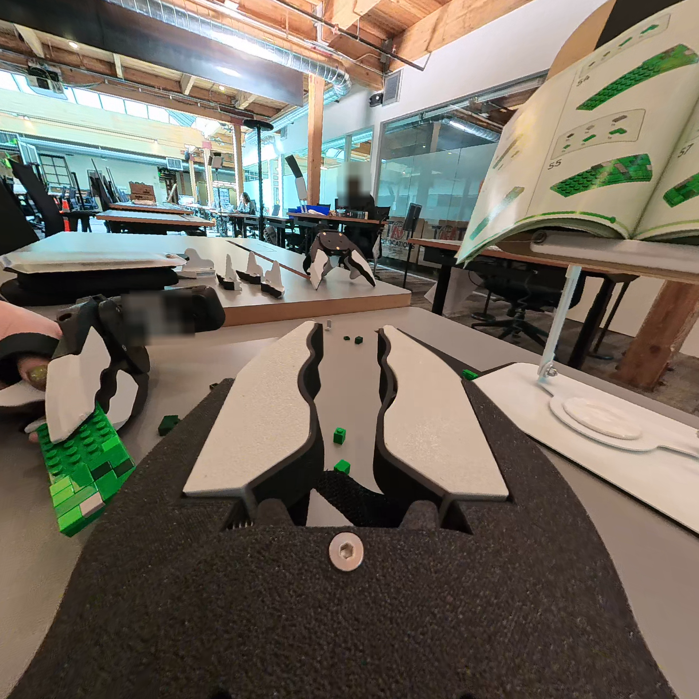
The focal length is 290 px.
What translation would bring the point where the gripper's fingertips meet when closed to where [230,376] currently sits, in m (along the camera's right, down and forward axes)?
(-0.131, 0.039, 0.177)

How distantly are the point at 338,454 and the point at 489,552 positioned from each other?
0.620 ft

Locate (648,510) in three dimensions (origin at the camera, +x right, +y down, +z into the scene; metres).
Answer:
(0.208, 0.112, 0.204)

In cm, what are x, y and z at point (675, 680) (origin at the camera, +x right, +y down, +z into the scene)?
(13.9, 14.1, 12.5)

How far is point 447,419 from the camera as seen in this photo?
7.9 centimetres

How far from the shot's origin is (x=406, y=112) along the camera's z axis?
4523 mm

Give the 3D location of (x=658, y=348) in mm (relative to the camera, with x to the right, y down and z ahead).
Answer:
(1836, -8, 1741)

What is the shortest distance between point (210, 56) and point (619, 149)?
5.147 meters

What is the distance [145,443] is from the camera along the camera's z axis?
222 millimetres

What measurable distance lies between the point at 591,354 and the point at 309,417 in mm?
2946

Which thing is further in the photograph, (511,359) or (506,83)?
(506,83)

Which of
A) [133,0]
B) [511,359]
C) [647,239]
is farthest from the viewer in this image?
[133,0]

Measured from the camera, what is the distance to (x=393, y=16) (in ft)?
12.708

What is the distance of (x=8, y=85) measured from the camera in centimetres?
455.5

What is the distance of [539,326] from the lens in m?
2.931

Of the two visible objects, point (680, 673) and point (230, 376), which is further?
point (230, 376)

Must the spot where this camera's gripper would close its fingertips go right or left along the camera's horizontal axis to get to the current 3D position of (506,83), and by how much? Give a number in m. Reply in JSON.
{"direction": "right", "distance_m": 1.810}

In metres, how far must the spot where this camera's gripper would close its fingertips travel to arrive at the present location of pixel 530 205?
0.210

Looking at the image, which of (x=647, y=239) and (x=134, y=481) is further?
(x=647, y=239)

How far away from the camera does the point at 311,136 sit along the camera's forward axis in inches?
177.05

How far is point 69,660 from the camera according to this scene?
0.135ft

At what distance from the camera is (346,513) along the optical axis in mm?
175

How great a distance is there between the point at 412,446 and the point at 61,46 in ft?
25.942

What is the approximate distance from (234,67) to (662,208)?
205.44 inches

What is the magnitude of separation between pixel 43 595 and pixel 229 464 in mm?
156

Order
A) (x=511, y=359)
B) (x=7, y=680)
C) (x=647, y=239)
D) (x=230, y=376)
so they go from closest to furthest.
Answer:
(x=7, y=680) < (x=647, y=239) < (x=230, y=376) < (x=511, y=359)

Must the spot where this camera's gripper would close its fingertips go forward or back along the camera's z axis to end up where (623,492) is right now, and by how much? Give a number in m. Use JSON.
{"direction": "forward", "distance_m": 0.075}
